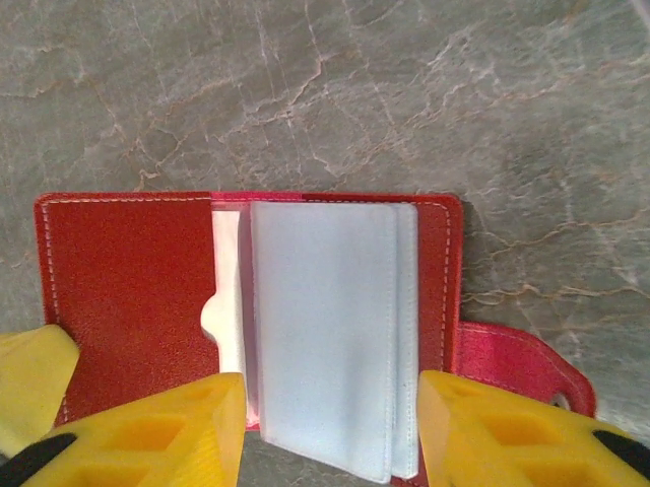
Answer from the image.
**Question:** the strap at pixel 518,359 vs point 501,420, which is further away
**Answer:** The strap at pixel 518,359 is the farther one.

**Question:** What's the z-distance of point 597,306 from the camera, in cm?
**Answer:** Maybe 11.3cm.

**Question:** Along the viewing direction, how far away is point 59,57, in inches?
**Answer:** Point 59,57 sits about 8.3in away.

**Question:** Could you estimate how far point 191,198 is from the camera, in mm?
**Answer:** Roughly 151mm.

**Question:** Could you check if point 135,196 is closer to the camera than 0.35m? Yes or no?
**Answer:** Yes

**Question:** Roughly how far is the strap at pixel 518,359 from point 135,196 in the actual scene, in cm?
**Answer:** About 14.0cm.

